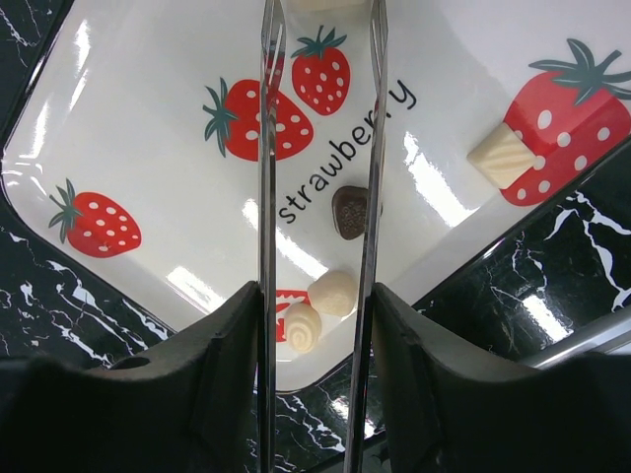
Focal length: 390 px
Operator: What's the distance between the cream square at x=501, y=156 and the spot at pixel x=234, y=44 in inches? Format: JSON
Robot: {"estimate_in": 6.1}
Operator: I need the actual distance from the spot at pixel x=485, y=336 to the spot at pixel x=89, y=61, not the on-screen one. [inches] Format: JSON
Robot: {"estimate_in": 12.2}
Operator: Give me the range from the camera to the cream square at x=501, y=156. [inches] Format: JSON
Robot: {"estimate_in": 8.1}
